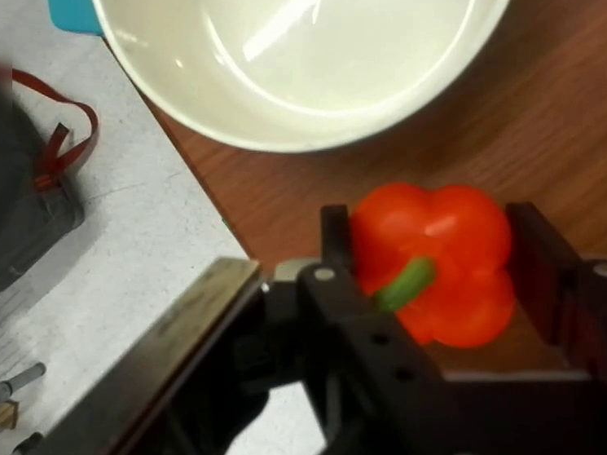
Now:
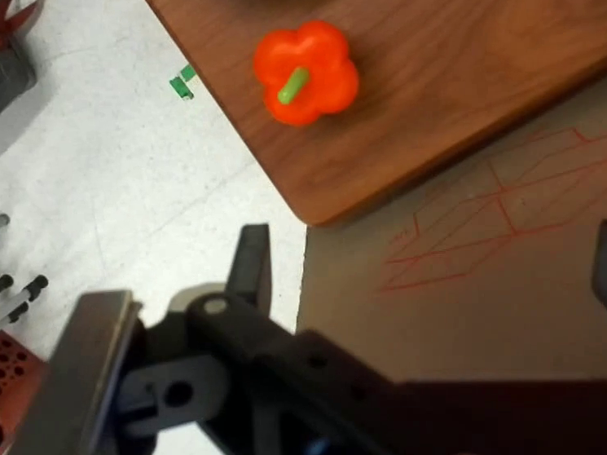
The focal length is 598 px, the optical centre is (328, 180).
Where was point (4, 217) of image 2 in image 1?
[40, 366]
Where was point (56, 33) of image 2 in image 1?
[107, 169]
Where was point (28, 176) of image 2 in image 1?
[69, 321]
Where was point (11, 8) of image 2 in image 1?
[64, 145]
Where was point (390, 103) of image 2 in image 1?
hidden
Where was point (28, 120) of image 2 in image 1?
[73, 260]
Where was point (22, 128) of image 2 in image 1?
[66, 268]
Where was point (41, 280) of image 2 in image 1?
hidden
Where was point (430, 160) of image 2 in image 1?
out of view
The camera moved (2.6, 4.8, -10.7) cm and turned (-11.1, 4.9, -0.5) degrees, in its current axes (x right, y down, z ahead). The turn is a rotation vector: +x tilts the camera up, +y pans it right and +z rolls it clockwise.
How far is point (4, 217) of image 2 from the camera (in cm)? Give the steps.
In image 1: (40, 366)
Lens distortion: small
Corrected for the turn = (40, 366) rotated by (11.1, -4.9, 0.5) degrees = (-14, 247)
Disparity in y = 247 - 217 = 30 px
Pixels from centre = 247 - 180 = 67 px
Depth = (focal length * move down - pixels from centre * move ahead) / disparity = (598 * 4.8 - 67 * (-10.7)) / 30 = (2870.4 - (-716.9)) / 30 = 3587.3 / 30 = 119.6 cm
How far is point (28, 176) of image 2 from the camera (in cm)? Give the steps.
In image 1: (69, 321)
Lens distortion: small
Corrected for the turn = (69, 321) rotated by (11.1, -4.9, 0.5) degrees = (13, 203)
Disparity in y = 203 - 176 = 27 px
Pixels from centre = 203 - 180 = 23 px
Depth = (focal length * move down - pixels from centre * move ahead) / disparity = (598 * 4.8 - 23 * (-10.7)) / 27 = (2870.4 - (-246.1)) / 27 = 3116.5 / 27 = 115.4 cm
